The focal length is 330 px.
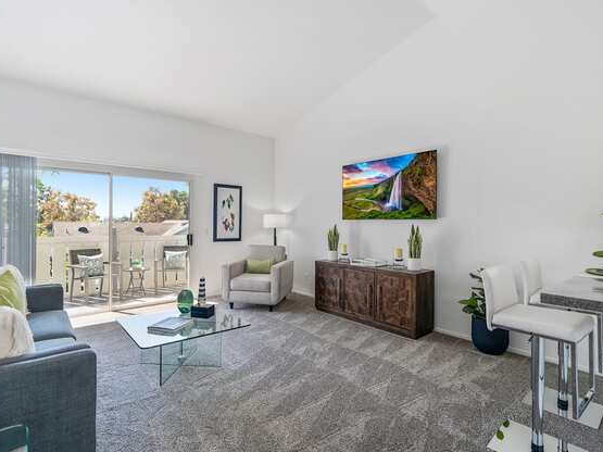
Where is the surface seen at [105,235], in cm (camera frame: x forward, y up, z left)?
(453, -13, 273)

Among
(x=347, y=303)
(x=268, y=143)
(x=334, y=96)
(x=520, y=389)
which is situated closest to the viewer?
(x=520, y=389)

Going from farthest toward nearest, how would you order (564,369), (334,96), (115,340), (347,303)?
1. (334,96)
2. (347,303)
3. (115,340)
4. (564,369)

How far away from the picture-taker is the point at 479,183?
11.7 feet

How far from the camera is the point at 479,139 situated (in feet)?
11.6

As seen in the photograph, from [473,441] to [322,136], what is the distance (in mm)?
4365

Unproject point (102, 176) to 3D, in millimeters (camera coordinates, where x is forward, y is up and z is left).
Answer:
(4500, 687, 2759)

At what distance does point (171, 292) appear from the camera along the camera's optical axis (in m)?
5.17

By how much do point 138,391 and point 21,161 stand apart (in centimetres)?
326

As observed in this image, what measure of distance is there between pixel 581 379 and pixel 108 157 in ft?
18.7

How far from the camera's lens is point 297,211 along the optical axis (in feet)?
19.0

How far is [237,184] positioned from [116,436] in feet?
14.4

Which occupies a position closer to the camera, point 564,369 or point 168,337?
point 564,369

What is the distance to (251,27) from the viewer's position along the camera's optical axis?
3.47 m

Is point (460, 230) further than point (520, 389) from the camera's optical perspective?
Yes

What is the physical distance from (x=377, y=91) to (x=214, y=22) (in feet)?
7.37

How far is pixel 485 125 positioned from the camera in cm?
351

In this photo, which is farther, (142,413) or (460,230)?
(460,230)

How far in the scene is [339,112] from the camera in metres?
5.03

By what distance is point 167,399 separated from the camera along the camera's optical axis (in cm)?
234

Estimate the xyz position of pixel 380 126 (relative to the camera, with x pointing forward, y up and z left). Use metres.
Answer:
(4.46, 1.33, -1.06)

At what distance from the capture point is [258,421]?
6.92 feet

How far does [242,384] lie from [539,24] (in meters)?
4.13
